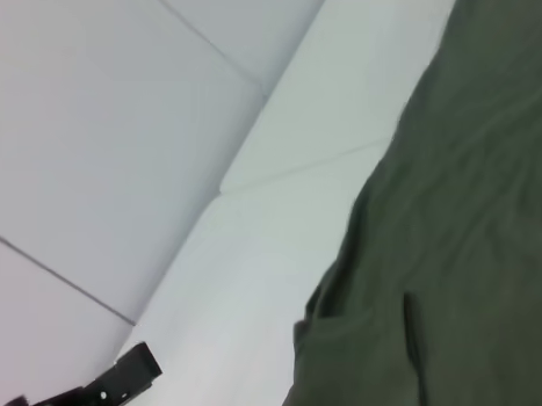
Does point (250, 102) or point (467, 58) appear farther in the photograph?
point (250, 102)

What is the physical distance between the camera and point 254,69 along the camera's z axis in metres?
1.065

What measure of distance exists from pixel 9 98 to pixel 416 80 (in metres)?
0.503

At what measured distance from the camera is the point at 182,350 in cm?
72.6

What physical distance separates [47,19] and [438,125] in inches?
22.28

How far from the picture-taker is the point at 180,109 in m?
0.991

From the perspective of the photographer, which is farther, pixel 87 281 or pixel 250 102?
pixel 250 102

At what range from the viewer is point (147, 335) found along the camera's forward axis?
2.760ft

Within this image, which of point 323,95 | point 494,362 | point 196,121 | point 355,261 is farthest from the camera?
point 196,121

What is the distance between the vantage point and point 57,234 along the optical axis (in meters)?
0.885

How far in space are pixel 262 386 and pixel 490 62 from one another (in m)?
0.316

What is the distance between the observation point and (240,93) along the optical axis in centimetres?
104.7

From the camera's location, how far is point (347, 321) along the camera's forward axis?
48.6 cm

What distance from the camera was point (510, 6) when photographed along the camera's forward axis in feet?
1.978

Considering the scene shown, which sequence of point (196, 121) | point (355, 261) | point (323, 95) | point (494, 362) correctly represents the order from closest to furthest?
point (494, 362), point (355, 261), point (323, 95), point (196, 121)

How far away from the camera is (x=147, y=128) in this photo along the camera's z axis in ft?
3.157

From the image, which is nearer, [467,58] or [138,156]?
[467,58]

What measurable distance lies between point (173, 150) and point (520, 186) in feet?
2.018

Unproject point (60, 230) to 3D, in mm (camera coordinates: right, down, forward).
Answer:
(-264, 34, 888)

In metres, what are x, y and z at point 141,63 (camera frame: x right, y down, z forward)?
(-0.179, -0.193, 0.966)

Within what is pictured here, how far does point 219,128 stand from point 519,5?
0.519 metres

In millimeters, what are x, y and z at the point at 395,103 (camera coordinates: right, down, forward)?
(120, -96, 677)

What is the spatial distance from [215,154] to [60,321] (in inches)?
12.26
